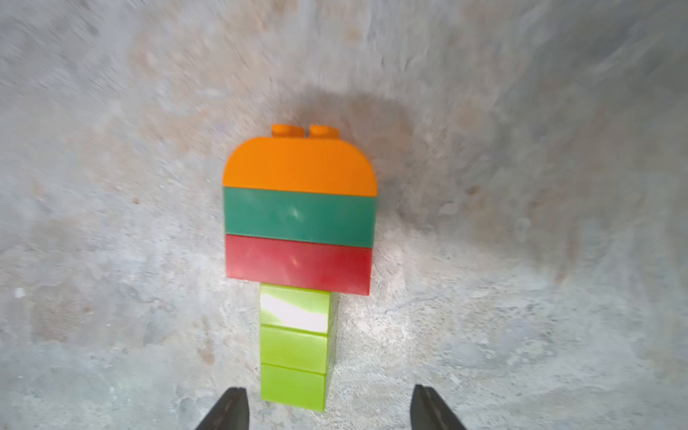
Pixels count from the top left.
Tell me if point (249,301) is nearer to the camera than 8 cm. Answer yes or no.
No
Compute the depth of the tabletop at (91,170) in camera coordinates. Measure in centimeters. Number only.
17.0
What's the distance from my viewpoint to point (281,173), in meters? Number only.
0.117
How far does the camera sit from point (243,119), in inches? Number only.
6.1
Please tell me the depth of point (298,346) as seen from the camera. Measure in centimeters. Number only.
13.5
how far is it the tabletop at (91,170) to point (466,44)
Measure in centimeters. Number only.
20.5
